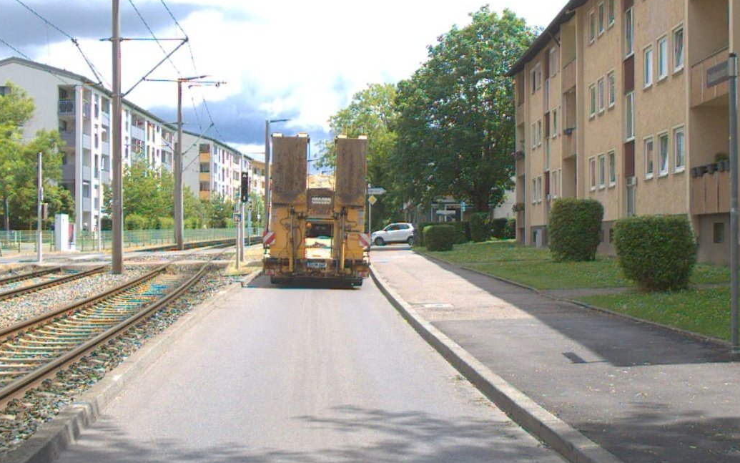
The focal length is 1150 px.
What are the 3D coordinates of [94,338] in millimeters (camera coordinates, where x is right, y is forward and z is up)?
(-3978, 16533, -1472)

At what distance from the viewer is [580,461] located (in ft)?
24.9

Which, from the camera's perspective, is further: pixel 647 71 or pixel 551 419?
pixel 647 71

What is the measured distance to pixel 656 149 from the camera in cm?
3605

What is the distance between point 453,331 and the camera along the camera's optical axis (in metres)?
15.2

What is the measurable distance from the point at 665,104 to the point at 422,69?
41.0m

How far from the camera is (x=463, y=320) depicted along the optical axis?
16.7 meters

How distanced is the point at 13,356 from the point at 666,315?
28.3 ft

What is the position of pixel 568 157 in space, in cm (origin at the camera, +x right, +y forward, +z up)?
(855, 5019, 305)

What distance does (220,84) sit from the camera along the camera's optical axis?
3669 cm

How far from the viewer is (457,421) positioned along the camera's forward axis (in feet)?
29.6

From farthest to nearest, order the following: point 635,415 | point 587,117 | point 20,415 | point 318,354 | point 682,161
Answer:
point 587,117 > point 682,161 > point 318,354 > point 20,415 > point 635,415

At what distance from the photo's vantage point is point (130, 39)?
36.3 metres

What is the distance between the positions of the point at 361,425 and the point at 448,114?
6048 centimetres

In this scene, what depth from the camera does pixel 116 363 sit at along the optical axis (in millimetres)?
11831

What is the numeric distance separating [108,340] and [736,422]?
368 inches

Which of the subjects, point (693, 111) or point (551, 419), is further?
point (693, 111)

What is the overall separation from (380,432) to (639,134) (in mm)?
31461

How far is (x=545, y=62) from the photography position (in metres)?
58.0

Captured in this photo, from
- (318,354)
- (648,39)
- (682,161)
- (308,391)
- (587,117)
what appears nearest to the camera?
(308,391)

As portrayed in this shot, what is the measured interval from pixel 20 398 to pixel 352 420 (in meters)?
3.26

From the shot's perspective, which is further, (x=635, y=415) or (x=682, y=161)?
(x=682, y=161)

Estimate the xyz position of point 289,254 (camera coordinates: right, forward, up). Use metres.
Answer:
(-1.89, 27.09, -0.52)
